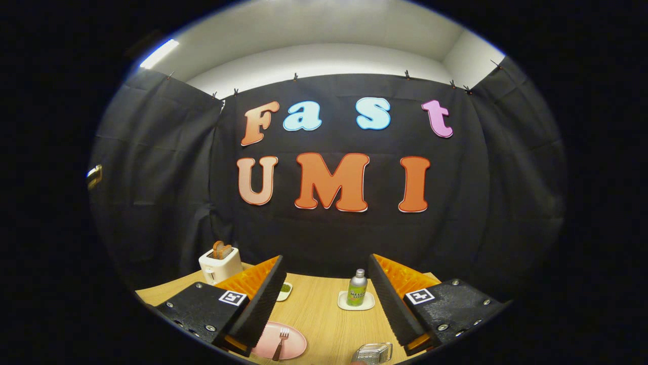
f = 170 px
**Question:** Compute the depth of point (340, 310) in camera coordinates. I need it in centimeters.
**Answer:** I'd say 42.5 centimeters.

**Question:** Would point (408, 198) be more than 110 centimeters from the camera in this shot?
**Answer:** Nope

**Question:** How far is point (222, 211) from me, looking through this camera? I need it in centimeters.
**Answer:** I'd say 93.1 centimeters.

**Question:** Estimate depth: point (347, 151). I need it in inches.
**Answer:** Somewhere near 30.2 inches.

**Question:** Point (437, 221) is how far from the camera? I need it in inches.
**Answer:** Its depth is about 27.1 inches.

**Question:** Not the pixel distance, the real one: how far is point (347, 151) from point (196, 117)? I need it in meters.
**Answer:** They're about 1.103 meters apart.

